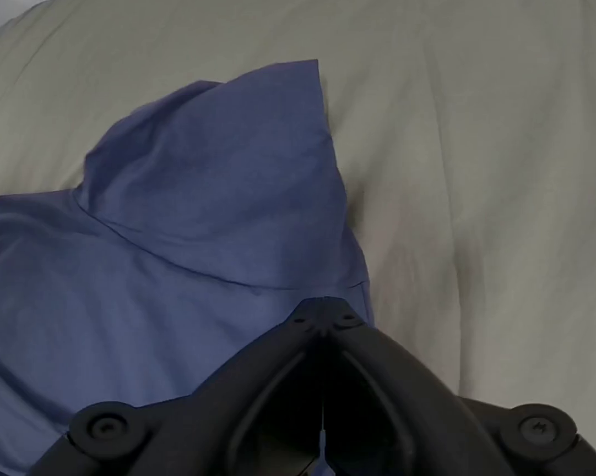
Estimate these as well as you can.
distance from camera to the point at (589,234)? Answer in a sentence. The point at (589,234) sits about 15.3 cm away.
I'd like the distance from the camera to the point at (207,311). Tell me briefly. 17.5 cm or so.
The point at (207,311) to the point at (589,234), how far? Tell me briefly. Roughly 25.2 cm.
